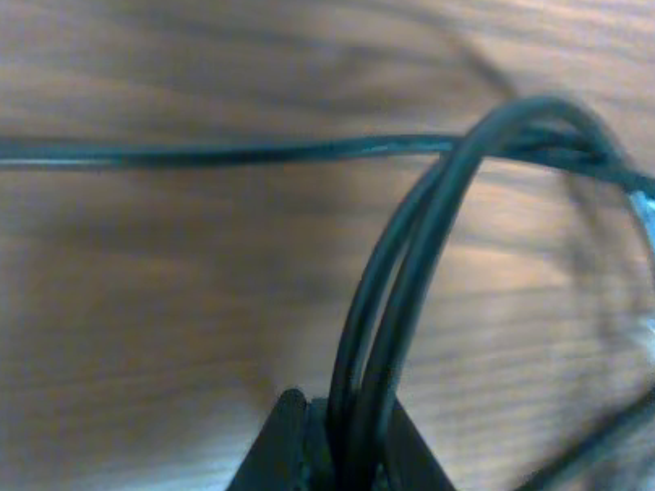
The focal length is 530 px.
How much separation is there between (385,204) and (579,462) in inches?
3.56

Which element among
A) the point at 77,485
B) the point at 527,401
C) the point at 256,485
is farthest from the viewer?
the point at 527,401

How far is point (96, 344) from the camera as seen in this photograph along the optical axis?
109 millimetres

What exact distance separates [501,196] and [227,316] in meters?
0.079

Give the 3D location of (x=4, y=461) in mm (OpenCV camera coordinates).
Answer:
(-62, 42, 103)

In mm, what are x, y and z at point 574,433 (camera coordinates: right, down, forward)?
(69, 52, 145)

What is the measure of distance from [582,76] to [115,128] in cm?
13.1

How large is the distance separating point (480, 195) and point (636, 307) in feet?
0.204

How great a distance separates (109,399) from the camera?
0.109 metres

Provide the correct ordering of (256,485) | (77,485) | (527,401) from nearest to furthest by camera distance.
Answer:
(256,485)
(77,485)
(527,401)

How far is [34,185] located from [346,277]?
70mm

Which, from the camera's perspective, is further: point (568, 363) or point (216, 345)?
point (568, 363)

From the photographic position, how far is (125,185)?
0.369ft

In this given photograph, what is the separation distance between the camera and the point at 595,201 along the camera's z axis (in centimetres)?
15.2

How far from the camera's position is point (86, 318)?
109mm

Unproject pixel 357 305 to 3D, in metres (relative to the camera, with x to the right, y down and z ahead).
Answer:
(0.007, 0.013, 0.118)

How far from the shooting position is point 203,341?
116 mm

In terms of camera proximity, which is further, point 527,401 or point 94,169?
point 527,401

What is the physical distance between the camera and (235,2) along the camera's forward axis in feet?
0.401

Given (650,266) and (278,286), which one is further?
(650,266)

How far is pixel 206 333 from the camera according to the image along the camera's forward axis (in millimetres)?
116

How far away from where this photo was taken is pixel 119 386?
11.0 cm

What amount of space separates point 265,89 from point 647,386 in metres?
0.139
